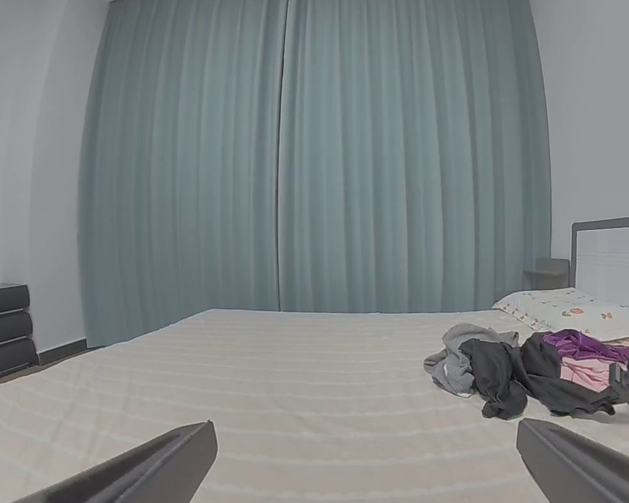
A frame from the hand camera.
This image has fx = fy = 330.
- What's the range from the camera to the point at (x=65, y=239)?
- 2.21 m.
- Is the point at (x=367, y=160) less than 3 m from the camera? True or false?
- True.
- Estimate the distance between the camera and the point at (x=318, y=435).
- 0.53 m.
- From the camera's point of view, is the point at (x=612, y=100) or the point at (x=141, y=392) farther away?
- The point at (x=612, y=100).
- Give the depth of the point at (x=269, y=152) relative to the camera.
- 2.02 m.
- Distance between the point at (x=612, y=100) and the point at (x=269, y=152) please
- 1.88 m.
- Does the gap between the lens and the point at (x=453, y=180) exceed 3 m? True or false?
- False.
